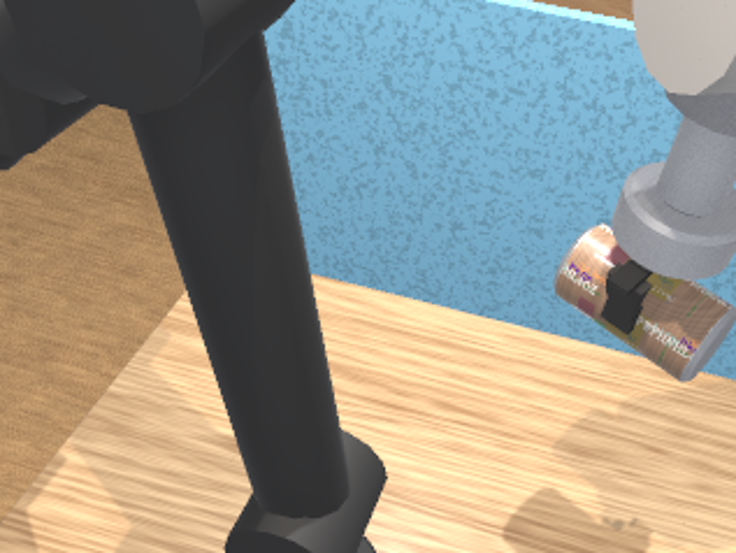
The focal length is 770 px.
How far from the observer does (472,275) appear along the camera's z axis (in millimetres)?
967

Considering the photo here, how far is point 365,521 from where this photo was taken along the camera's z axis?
0.576 meters

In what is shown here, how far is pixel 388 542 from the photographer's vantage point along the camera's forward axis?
71.6cm

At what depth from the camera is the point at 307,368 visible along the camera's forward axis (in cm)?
46.3

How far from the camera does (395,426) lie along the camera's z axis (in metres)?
0.817

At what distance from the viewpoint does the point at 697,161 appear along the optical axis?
17.61 inches

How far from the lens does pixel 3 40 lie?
44.5 cm

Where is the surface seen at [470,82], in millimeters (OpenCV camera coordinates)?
(108, -201, 806)

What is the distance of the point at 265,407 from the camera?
46.6 centimetres

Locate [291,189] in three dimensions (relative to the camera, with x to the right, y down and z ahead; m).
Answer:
(-0.039, -0.045, 0.412)

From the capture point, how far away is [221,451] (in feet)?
2.593
